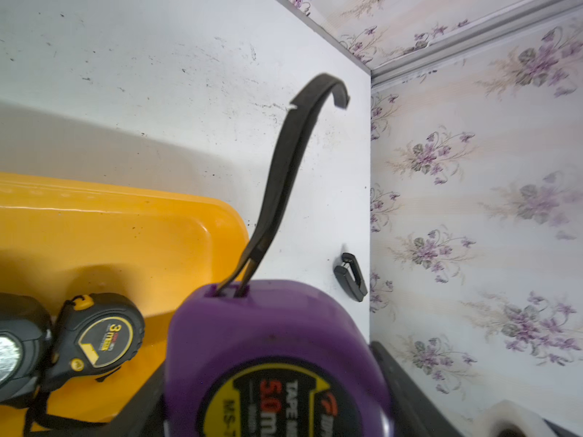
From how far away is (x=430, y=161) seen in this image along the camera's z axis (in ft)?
1.942

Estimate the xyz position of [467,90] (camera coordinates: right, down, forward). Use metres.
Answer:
(0.377, -0.259, 0.542)

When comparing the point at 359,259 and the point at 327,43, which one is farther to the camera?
the point at 359,259

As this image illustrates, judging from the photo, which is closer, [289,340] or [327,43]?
[289,340]

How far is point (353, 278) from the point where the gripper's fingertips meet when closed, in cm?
45.2

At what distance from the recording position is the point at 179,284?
0.898 ft

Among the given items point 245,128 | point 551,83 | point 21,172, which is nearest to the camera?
point 21,172

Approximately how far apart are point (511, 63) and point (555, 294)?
41.3 cm

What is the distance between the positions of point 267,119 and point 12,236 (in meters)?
0.303

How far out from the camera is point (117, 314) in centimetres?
20.2

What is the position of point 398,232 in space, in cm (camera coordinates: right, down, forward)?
(27.4, 3.2, 64.4)

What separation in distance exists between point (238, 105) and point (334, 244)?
0.303 metres

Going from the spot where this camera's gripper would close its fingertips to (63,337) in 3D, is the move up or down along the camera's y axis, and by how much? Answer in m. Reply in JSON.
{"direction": "down", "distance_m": 0.035}

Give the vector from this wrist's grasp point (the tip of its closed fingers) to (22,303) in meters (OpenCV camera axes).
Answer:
(-0.189, 0.008, 0.072)

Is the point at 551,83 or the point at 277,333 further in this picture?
the point at 551,83

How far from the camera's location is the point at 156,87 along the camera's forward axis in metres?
0.256

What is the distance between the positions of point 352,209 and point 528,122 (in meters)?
0.353

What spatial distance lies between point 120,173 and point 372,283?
638mm

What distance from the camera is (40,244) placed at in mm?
192

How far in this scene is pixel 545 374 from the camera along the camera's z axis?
1.539ft

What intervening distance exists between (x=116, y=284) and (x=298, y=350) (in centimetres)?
23.9

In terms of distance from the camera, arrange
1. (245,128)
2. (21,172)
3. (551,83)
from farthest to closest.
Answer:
(551,83) > (245,128) > (21,172)

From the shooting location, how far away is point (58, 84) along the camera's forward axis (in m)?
0.199

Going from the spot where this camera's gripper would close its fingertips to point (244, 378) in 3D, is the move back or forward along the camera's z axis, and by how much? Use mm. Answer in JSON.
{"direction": "back", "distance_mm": 31}

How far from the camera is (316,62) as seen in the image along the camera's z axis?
0.453 meters

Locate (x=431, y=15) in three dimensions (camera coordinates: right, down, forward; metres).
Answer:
(0.259, -0.354, 0.464)

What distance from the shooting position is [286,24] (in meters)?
0.397
